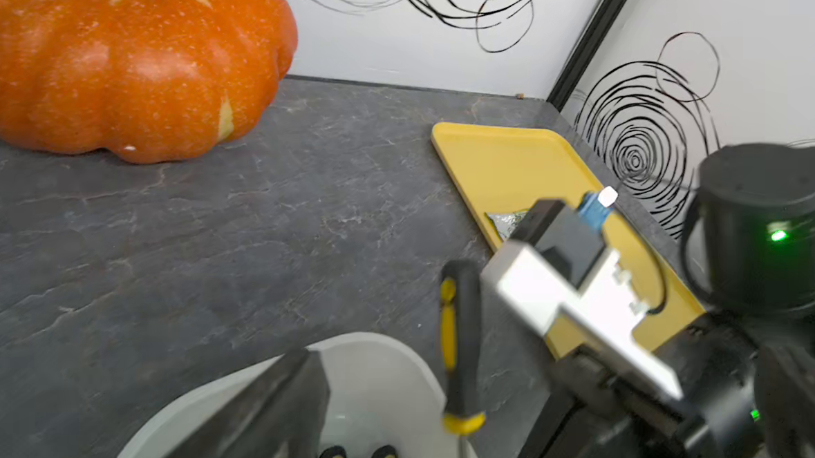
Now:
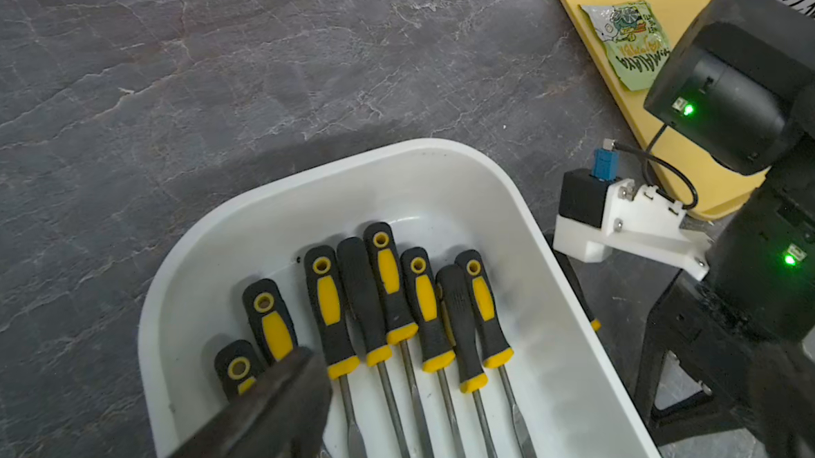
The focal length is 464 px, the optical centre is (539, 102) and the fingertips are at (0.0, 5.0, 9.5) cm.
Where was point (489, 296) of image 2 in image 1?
out of view
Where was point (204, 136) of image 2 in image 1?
[137, 349]
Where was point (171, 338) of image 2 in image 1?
out of view
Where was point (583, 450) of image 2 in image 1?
out of view
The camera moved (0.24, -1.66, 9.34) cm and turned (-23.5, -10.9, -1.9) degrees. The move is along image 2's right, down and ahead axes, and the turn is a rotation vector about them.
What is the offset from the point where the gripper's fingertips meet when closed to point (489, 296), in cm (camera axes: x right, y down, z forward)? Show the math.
In image 1: out of view, so can't triangulate
Depth by eye ≈ 26.6 cm
Right of the camera ≈ -2.9 cm
Down from the camera ≈ 10.4 cm
From the fingertips = (right, down, depth) − fingertips = (-2.9, 10.4, 26.6) − (0.0, 5.0, 9.5) = (-2.9, 5.4, 17.1) cm
Between the fingers? no
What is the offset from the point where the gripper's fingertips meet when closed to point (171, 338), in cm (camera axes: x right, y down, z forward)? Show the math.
In image 1: out of view, so can't triangulate
Depth by eye ≈ 17.6 cm
Right of the camera ≈ -14.0 cm
Down from the camera ≈ 8.4 cm
From the fingertips = (right, down, depth) − fingertips = (-14.0, 8.4, 17.6) − (0.0, 5.0, 9.5) = (-14.0, 3.4, 8.1) cm
Between the fingers? no
